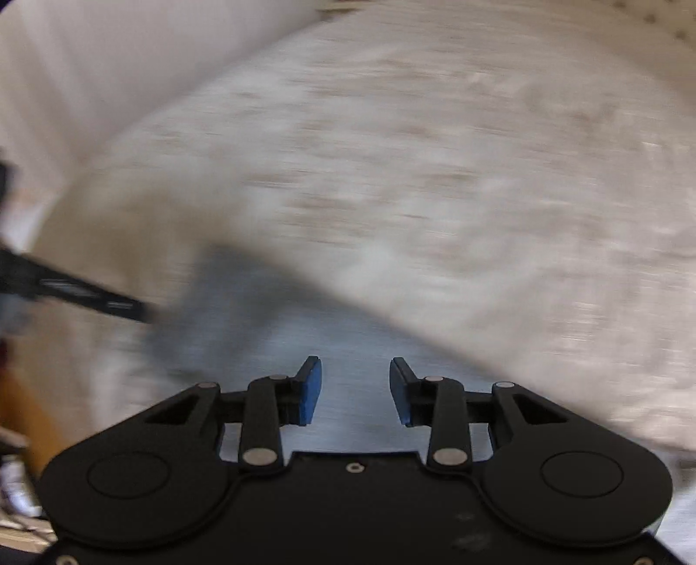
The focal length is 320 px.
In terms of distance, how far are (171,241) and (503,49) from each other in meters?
0.684

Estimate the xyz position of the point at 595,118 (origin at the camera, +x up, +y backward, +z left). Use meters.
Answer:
(0.249, -0.305, -0.335)

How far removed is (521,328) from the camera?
19.5 centimetres

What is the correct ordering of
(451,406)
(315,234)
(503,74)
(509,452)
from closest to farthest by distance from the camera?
(509,452), (451,406), (315,234), (503,74)

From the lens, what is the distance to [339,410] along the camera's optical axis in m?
0.194

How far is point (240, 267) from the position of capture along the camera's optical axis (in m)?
0.268

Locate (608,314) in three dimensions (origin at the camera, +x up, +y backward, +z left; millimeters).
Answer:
(-14, -183, -186)

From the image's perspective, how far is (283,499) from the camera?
0.047 m

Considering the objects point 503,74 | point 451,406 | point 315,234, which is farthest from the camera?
point 503,74

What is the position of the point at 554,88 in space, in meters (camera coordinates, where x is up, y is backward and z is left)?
(0.330, -0.359, -0.315)

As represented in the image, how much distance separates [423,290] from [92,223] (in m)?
0.484

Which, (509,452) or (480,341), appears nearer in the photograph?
(509,452)

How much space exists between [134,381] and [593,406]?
1.179ft

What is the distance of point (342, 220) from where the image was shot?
274mm

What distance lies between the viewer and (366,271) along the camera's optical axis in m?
0.242

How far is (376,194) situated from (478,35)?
1.995 feet

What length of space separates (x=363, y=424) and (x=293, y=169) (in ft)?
0.879

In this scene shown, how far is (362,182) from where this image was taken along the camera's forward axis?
0.294 m

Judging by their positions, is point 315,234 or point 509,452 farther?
point 315,234

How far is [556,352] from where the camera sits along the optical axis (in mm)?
182

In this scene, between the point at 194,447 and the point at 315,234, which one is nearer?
the point at 194,447

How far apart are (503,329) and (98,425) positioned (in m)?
0.356

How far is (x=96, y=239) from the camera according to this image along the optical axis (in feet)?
1.122
